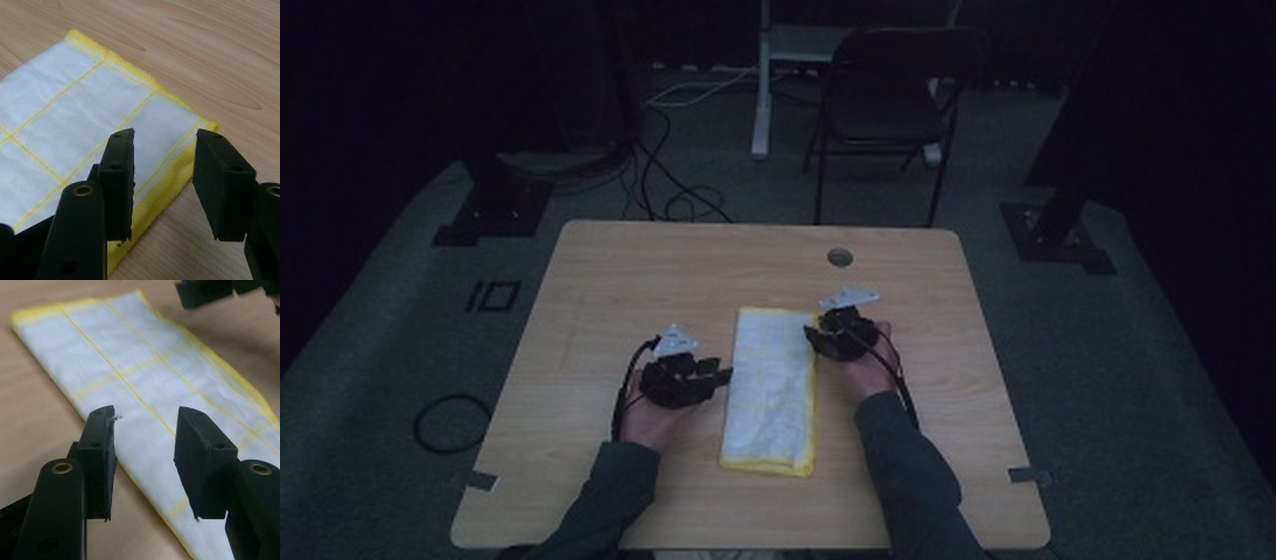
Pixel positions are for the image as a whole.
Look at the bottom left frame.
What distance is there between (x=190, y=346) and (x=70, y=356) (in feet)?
0.38

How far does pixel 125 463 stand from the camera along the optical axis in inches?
6.17

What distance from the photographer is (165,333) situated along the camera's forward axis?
0.25 meters

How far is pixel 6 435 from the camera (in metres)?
0.15

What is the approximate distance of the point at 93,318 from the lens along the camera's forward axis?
23.3 cm

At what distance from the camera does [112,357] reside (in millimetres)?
210

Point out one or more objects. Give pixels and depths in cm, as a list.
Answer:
- cloth [155,390]: 20.2 cm

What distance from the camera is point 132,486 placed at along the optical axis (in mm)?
151

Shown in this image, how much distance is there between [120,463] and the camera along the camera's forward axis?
0.16m

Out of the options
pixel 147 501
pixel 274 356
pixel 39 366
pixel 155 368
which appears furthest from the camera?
pixel 274 356

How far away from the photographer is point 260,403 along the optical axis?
0.23 m

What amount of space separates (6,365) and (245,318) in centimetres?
27.5

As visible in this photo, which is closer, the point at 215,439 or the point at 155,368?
the point at 215,439

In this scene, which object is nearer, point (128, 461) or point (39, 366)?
point (128, 461)

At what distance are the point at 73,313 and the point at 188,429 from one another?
0.604ft

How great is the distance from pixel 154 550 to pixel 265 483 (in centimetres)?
8.9

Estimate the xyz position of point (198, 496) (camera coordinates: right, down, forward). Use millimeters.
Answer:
(19, 24, 82)

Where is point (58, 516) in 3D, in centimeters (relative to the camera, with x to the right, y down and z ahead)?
(-1.8, 2.1, 5.4)
